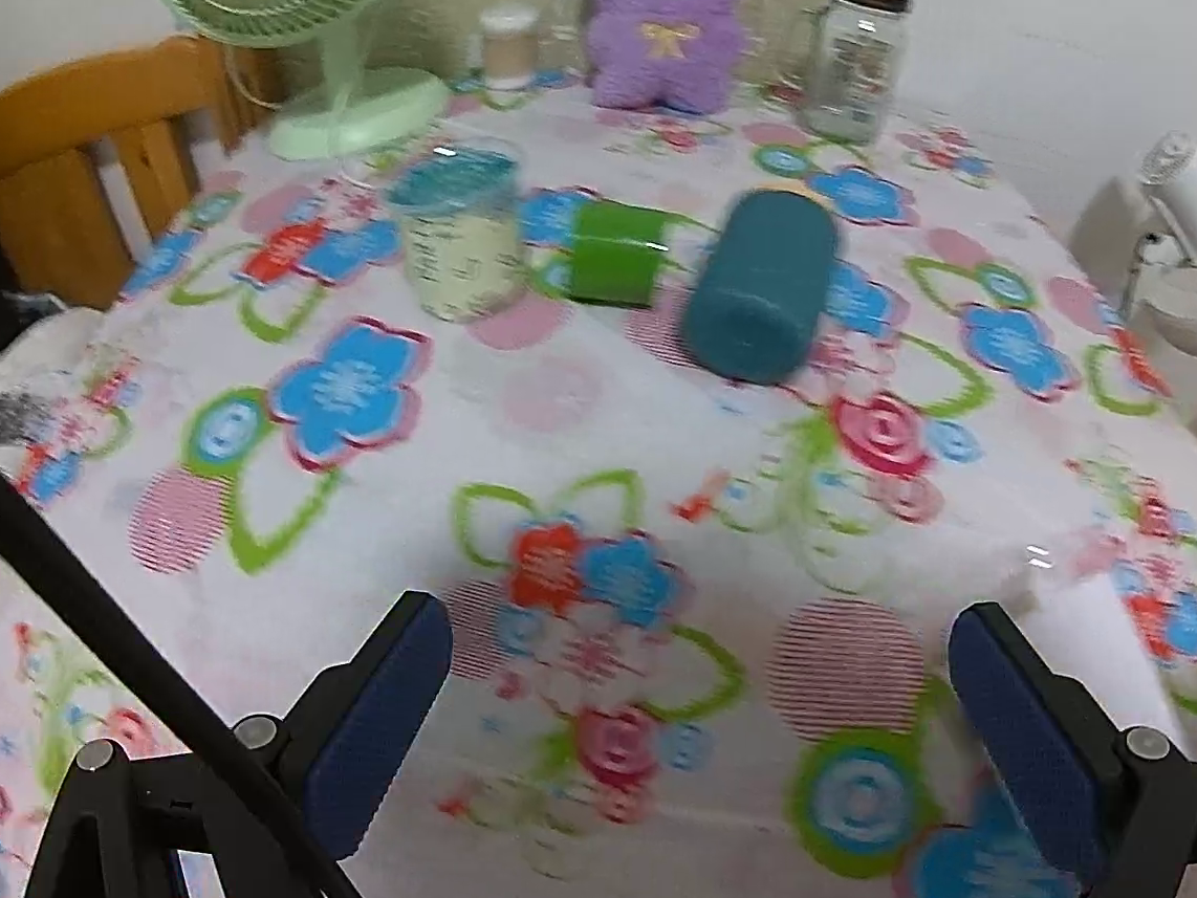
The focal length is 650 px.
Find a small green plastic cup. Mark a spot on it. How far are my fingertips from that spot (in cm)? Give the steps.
Where the fingertips would meet: at (693, 588), depth ≈ 13.1 cm
Small green plastic cup: at (615, 254), depth ≈ 30.5 cm
Ahead = object depth − fingertip depth = 30.5 − 13.1 = 17.4 cm
Right of the fingertips ≈ -3.8 cm
Down from the fingertips ≈ -11.6 cm
Total distance = √(ahead² + right² + down²) = √(17.4² + (-3.8)² + (-11.6)²) = 21.3 cm
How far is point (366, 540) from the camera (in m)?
0.231
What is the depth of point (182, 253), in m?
0.340
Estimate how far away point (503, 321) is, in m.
0.319
